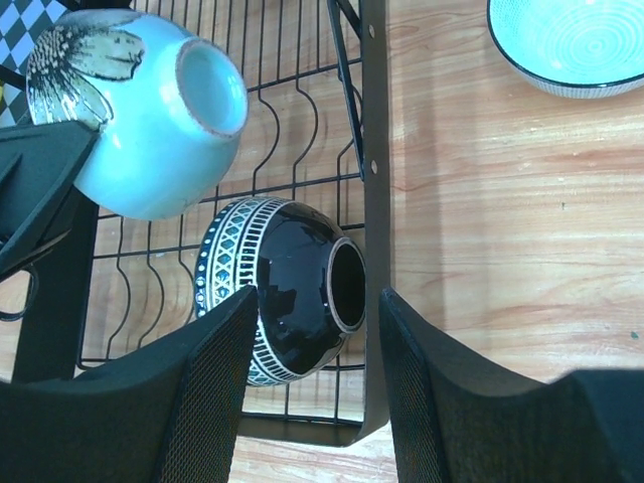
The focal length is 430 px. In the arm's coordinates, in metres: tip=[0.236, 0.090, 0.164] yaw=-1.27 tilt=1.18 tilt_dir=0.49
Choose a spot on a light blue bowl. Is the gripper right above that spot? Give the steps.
Light blue bowl: pixel (588, 47)
Going straight down, the gripper lands at: (421, 326)
Gap right in the picture ≈ 0.116 m
Gap up in the picture ≈ 0.163 m
Picture right, in the arm's axes = (cos(yaw), sin(yaw)) = (cos(-1.27), sin(-1.27)) = (0.296, -0.955)
Picture up, in the arm's axes = (-sin(yaw), cos(yaw)) = (0.955, 0.296)
Move = gap right × picture right + gap up × picture up = 0.116 × (0.296, -0.955) + 0.163 × (0.955, 0.296) = (0.190, -0.063) m
New position = tip + move = (0.236, 0.090) + (0.190, -0.063) = (0.426, 0.027) m
Length of the move = √(0.190² + (-0.063)²) = 0.200 m
Lined up (within 0.02 m)? 0.200 ≥ 0.02, so no
